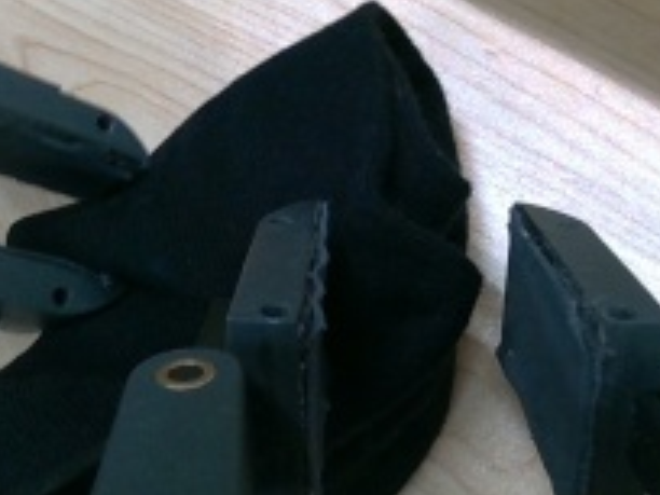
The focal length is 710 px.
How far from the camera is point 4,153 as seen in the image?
0.431 feet

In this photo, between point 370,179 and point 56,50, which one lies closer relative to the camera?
point 370,179

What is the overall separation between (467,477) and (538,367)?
0.134ft

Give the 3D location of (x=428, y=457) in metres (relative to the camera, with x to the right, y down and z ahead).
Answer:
(0.017, 0.036, 0.121)

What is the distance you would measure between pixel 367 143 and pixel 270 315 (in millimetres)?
42

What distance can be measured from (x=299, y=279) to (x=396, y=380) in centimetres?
2.7

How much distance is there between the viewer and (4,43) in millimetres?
202

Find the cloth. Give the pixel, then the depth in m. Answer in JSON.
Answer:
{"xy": [321, 134], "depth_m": 0.111}

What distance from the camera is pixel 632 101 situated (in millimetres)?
129

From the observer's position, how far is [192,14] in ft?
0.585

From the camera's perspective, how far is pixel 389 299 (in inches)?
3.83

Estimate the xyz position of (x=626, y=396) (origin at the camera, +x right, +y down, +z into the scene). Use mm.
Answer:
(30, 15, 70)

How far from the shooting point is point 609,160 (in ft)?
0.418

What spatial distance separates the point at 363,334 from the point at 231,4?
4.34 inches

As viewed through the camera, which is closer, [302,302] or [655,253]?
[302,302]

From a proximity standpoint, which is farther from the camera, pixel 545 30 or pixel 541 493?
pixel 545 30

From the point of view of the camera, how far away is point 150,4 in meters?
0.185

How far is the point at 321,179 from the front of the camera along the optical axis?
0.351ft
